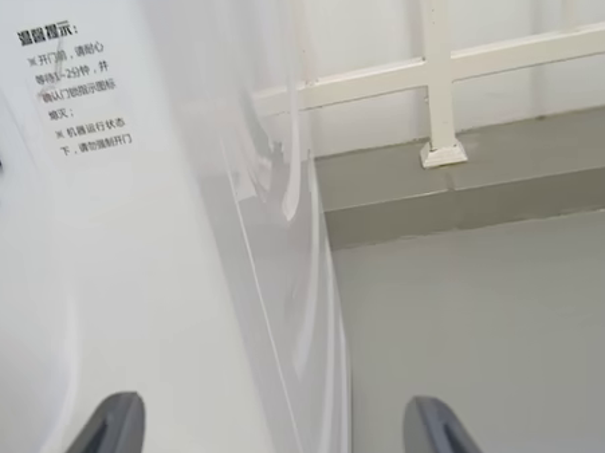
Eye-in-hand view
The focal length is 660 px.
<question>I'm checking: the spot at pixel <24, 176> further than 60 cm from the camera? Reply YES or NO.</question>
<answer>NO</answer>
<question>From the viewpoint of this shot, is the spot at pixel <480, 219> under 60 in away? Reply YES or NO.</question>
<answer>YES</answer>
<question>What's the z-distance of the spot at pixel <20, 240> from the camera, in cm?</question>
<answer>28.4 cm</answer>
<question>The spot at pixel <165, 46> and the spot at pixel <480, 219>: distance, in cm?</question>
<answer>81.1 cm</answer>
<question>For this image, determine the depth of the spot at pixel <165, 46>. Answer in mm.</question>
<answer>237 mm</answer>
